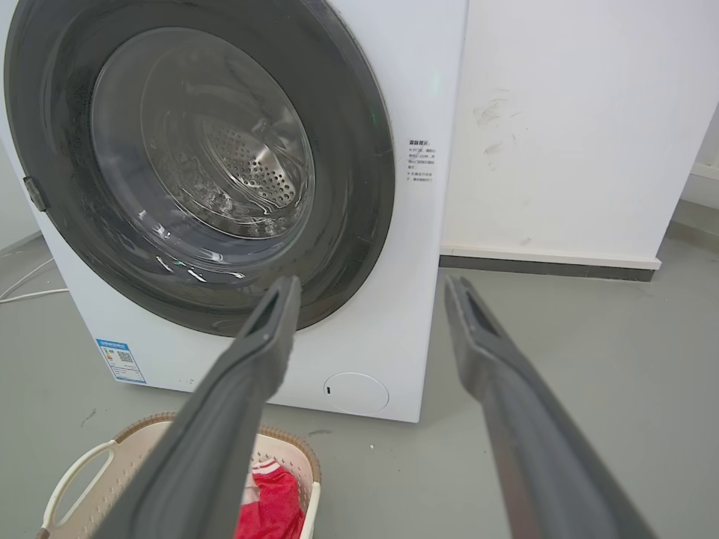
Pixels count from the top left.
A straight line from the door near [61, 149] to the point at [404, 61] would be 17.5 inches long.
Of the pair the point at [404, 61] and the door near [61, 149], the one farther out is the door near [61, 149].
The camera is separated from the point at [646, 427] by 26.3 inches.
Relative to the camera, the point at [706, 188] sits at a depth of 52.5 inches.
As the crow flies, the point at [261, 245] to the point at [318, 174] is 7.1 inches.
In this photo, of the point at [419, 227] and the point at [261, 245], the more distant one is the point at [261, 245].
